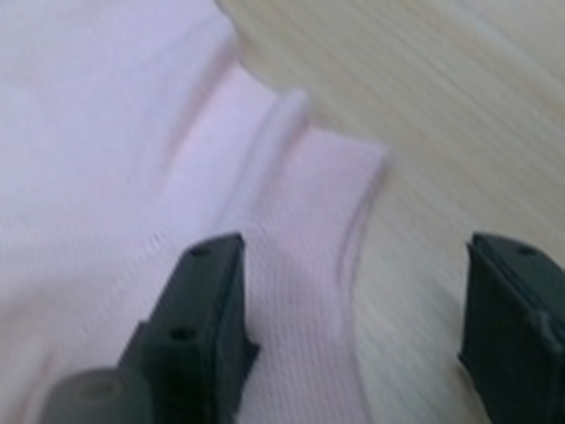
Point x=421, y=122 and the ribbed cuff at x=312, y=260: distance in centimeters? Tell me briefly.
The segment joining point x=421, y=122 and the ribbed cuff at x=312, y=260 has a length of 4.2 cm.
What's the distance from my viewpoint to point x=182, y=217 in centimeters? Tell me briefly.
Seen from the camera, point x=182, y=217 lies at a depth of 12.6 cm.
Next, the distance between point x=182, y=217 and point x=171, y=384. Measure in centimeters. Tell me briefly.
Going straight from point x=182, y=217 to point x=171, y=384 covers 6.0 cm.
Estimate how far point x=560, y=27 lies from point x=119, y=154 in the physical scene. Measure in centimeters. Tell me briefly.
A string stretched from point x=119, y=154 to point x=560, y=27 would measure 10.7 cm.
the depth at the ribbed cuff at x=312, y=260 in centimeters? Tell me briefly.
From the viewpoint of this photo, the ribbed cuff at x=312, y=260 is 11.8 cm away.
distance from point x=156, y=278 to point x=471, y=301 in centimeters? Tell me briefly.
Point x=156, y=278 and point x=471, y=301 are 5.2 cm apart.
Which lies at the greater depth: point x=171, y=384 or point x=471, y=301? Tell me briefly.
Of point x=171, y=384 and point x=471, y=301, the one sitting further away is point x=471, y=301.
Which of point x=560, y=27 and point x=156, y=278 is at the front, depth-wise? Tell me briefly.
Between point x=560, y=27 and point x=156, y=278, the one that comes first in depth is point x=156, y=278.
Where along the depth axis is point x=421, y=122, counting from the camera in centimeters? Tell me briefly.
The z-distance from the camera to point x=421, y=122 is 13.7 cm.
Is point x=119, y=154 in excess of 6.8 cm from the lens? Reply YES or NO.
YES.
